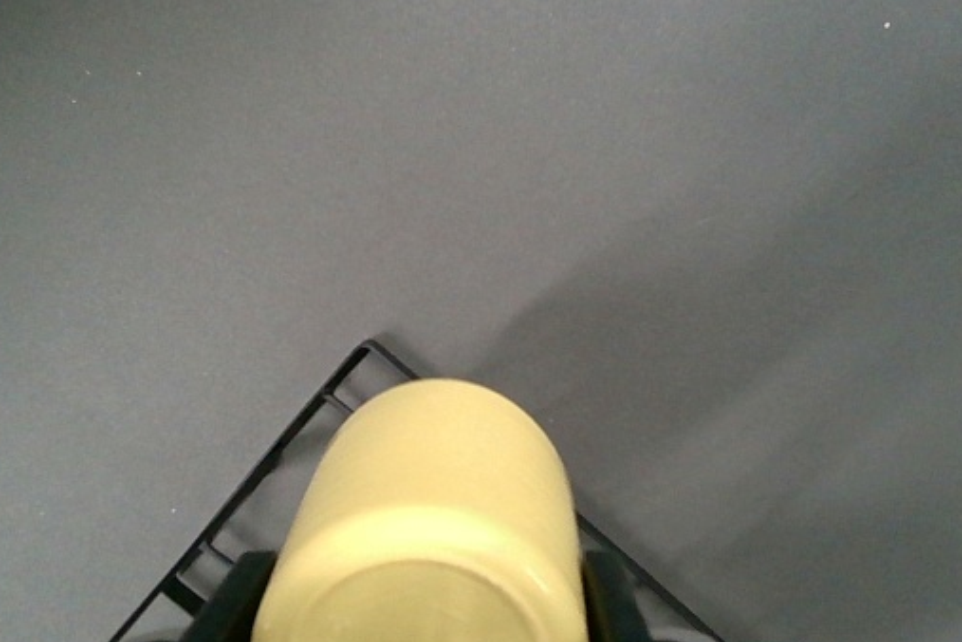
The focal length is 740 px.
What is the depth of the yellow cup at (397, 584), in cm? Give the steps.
Actual size: about 5.6 cm
Endpoints: (270, 584), (579, 584)
Apparent size = 579 - 270 = 309 px
Depth = focal length * actual size / apparent size = 740 * 5.6 / 309 = 13.4 cm
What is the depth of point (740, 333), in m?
0.289
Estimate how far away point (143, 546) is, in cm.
30.1
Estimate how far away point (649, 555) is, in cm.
30.1
